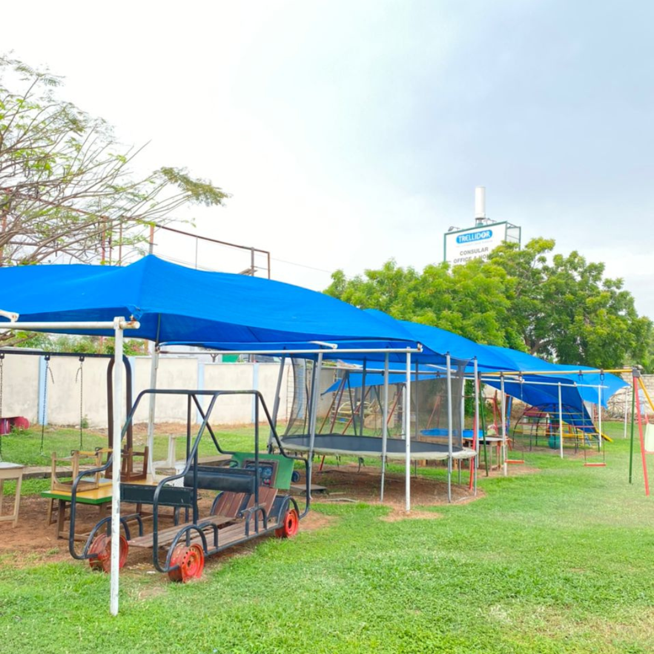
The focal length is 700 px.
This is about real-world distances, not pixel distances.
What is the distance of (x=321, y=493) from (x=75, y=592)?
542 centimetres

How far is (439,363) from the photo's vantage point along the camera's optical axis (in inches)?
451

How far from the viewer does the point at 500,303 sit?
2027 cm

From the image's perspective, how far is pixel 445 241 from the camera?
41.0 meters

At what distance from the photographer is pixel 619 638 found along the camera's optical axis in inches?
167

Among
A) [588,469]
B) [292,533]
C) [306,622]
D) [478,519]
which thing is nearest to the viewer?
[306,622]

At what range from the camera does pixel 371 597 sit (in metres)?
4.83

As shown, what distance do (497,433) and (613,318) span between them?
10355mm

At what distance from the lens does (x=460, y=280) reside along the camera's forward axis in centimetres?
1994

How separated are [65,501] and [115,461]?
2.69 metres

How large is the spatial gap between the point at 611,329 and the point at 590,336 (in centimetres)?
79

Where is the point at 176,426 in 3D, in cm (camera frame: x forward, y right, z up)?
(1869, -404, -267)

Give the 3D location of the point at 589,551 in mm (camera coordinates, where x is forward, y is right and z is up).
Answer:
(6324, 2385, -2038)

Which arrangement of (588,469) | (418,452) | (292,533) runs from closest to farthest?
1. (292,533)
2. (418,452)
3. (588,469)

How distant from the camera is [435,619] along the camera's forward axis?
4.44 m

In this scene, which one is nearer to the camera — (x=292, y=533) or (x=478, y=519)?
(x=292, y=533)

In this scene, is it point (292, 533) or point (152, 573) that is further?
point (292, 533)

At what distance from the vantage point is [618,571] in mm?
5660

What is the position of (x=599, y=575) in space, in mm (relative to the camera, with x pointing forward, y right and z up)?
(5547, 2174, -1981)

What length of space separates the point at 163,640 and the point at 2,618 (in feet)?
3.52

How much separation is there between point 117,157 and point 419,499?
20.6ft

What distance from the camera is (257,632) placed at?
4.11 metres

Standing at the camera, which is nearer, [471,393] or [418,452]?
[418,452]
